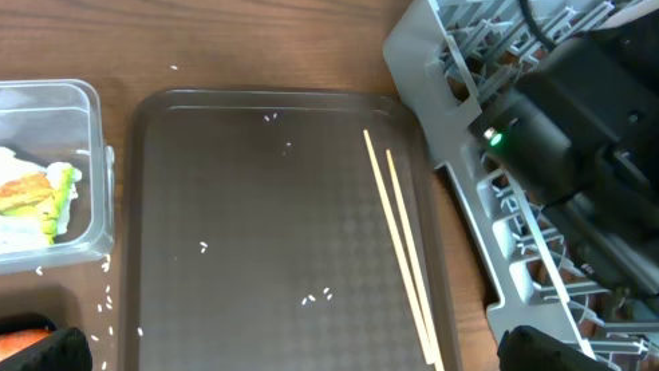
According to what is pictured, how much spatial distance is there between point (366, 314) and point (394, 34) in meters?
0.303

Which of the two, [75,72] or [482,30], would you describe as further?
[482,30]

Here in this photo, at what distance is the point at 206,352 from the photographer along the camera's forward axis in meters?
0.364

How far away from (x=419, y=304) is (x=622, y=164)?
0.258m

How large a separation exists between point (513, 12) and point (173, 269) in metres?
0.486

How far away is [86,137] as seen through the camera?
1.232 ft

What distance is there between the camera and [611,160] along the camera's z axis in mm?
207

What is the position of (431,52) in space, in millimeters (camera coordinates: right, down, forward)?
(100, -130, 439)

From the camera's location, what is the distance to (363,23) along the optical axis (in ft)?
1.723

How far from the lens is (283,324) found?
1.272 ft

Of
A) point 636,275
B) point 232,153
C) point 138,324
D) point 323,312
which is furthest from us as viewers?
point 232,153

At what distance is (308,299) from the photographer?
40.1 cm

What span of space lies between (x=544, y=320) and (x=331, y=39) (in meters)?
0.359

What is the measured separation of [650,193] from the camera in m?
0.204

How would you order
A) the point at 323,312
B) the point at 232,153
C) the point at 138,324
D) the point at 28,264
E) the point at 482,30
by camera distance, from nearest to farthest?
1. the point at 28,264
2. the point at 138,324
3. the point at 323,312
4. the point at 232,153
5. the point at 482,30

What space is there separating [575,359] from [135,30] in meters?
0.486

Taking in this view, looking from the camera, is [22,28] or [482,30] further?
[482,30]

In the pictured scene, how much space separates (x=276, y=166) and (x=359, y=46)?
7.29 inches

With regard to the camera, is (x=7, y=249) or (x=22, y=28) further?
(x=22, y=28)

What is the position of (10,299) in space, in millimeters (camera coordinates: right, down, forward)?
(-266, 95, 339)

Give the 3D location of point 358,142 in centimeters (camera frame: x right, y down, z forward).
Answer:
(2.9, -4.5, 46.6)

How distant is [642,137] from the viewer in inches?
8.09

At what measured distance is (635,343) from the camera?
439mm
